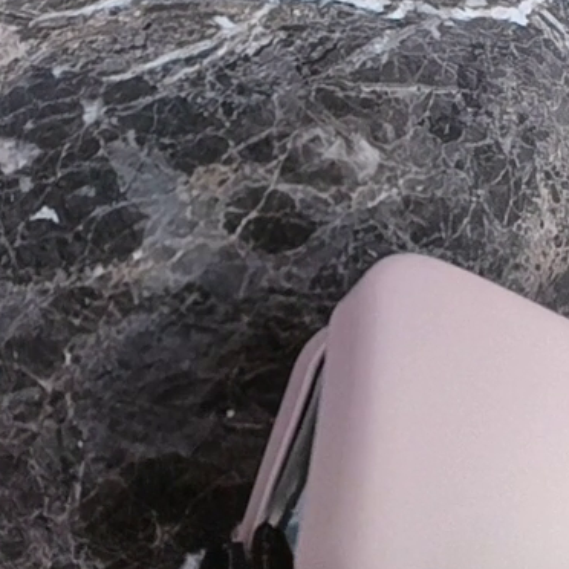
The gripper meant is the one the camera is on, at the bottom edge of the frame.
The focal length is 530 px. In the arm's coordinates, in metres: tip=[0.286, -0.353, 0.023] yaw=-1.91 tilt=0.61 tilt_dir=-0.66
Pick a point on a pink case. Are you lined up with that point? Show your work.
Pink case: pixel (516, 481)
Going straight down, the gripper lands at: (237, 533)
Error right in the image ~ 0.033 m
Error up in the image ~ 0.017 m
Image right, in the arm's axes = (cos(yaw), sin(yaw)) = (cos(-1.91), sin(-1.91)) = (-0.333, -0.943)
Image up, in the arm's axes = (-sin(yaw), cos(yaw)) = (0.943, -0.333)
Move = error right * image right + error up * image up = 0.033 * (-0.333, -0.943) + 0.017 * (0.943, -0.333) = (0.005, -0.037) m
Goal = tip + move = (0.286, -0.353) + (0.005, -0.037) = (0.291, -0.390) m
Length of the move = sqrt(0.005**2 + (-0.037)**2) = 0.037 m
Lined up (within 0.02 m)? 0.037 >= 0.02, so no
